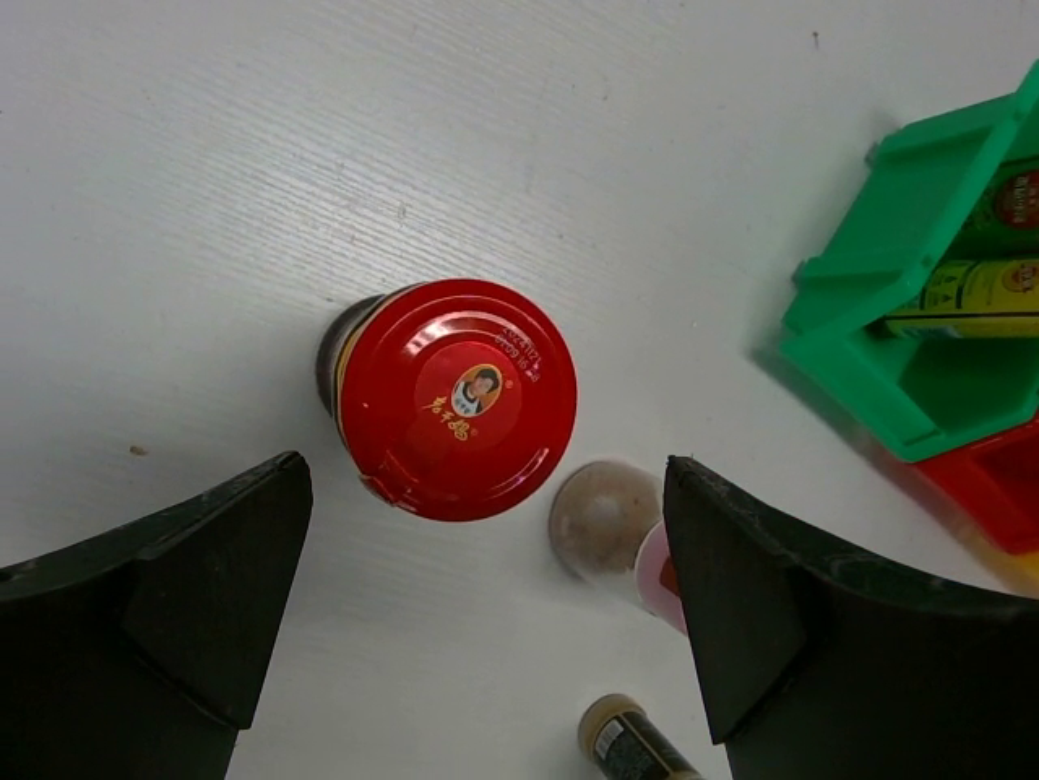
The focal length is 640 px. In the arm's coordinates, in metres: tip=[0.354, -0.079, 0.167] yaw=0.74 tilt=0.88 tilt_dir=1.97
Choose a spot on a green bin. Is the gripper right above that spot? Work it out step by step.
Green bin: pixel (929, 398)
Going straight down, the gripper lands at: (458, 454)
Gap right in the picture ≈ 0.328 m
Gap up in the picture ≈ -0.001 m
Picture right, in the arm's axes = (cos(yaw), sin(yaw)) = (cos(0.74), sin(0.74)) = (0.738, 0.674)
Picture up, in the arm's axes = (-sin(yaw), cos(yaw)) = (-0.674, 0.738)
Move = gap right * picture right + gap up * picture up = 0.328 * (0.738, 0.674) + (-0.001) * (-0.674, 0.738) = (0.243, 0.220) m
Goal = tip + move = (0.354, -0.079) + (0.243, 0.220) = (0.597, 0.141) m
Length of the move = sqrt(0.243^2 + 0.220^2) = 0.328 m
Lined up (within 0.02 m)? 0.328 >= 0.02, so no
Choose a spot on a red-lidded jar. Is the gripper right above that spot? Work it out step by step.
Red-lidded jar: pixel (448, 381)
Going straight down, the gripper lands at: (458, 454)
Gap right in the picture ≈ -0.002 m
Gap up in the picture ≈ 0.020 m
Picture right, in the arm's axes = (cos(yaw), sin(yaw)) = (cos(0.74), sin(0.74)) = (0.738, 0.674)
Picture up, in the arm's axes = (-sin(yaw), cos(yaw)) = (-0.674, 0.738)
Move = gap right * picture right + gap up * picture up = -0.002 * (0.738, 0.674) + 0.020 * (-0.674, 0.738) = (-0.015, 0.013) m
Goal = tip + move = (0.354, -0.079) + (-0.015, 0.013) = (0.339, -0.066) m
Length of the move = sqrt((-0.015)^2 + 0.013^2) = 0.01985 m
Lined up (within 0.02 m)? 0.01985 < 0.02, so yes
